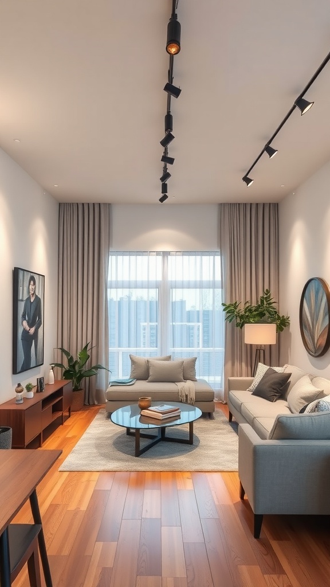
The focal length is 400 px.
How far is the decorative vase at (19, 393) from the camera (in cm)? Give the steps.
Opposite edges: (19, 383), (19, 404)
Physical size: about 21.2 cm
Size in the image = 404 - 383 = 21 px
Depth = focal length * physical size / size in the image = 400 * 21.2 / 21 = 403.8 cm
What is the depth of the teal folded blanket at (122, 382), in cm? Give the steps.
Opposite edges: (108, 384), (135, 381)
Physical size: about 36.6 cm
Size in the image = sqrt((135 - 108)^2 + (384 - 381)^2) = 27 px
Depth = focal length * physical size / size in the image = 400 * 36.6 / 27 = 542.2 cm
